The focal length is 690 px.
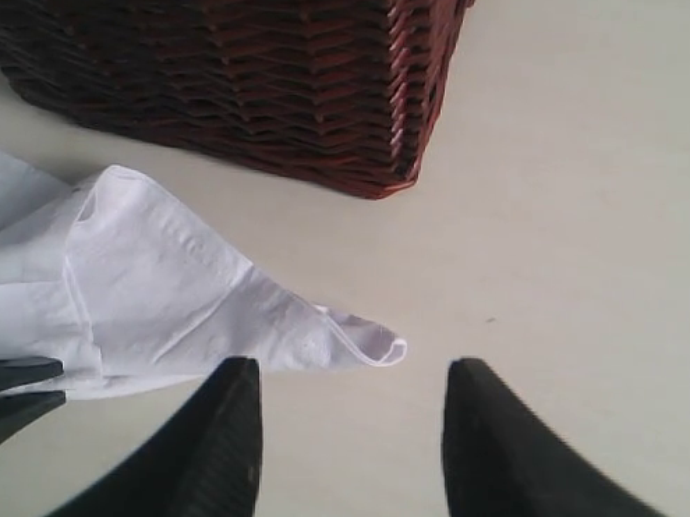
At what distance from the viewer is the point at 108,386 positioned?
1.307 feet

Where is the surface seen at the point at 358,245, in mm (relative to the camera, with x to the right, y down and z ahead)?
(8, -8, 418)

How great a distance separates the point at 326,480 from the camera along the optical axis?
1.222ft

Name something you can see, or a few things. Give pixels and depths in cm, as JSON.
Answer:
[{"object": "shirt", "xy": [116, 272], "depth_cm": 42.3}]

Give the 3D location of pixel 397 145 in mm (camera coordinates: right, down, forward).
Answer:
(29, -63, 377)

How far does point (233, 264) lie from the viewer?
0.419 m

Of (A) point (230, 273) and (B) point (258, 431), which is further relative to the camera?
(A) point (230, 273)

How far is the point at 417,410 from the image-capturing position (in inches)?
15.00

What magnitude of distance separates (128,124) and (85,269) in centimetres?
9.4

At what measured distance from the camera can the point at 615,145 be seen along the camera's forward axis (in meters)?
0.429

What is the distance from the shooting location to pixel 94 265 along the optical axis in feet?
1.395

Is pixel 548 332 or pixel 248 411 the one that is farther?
pixel 548 332

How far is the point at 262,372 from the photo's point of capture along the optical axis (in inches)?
15.54

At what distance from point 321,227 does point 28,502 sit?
21.8 centimetres

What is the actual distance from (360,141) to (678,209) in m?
0.197

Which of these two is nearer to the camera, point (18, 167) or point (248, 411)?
point (248, 411)

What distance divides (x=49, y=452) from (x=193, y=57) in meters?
0.228

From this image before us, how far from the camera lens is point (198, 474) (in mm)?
81
